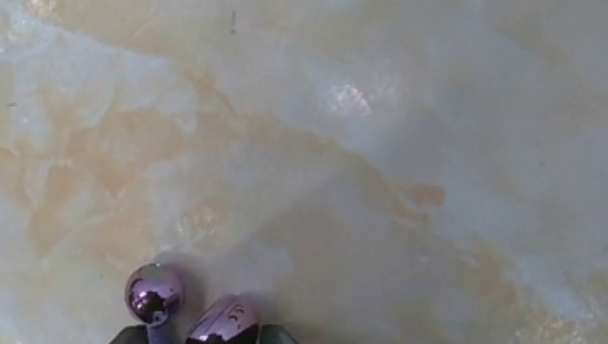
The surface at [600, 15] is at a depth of 130 millimetres.
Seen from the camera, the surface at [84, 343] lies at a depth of 157 millimetres.
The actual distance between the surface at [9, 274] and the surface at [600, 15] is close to 132 millimetres.
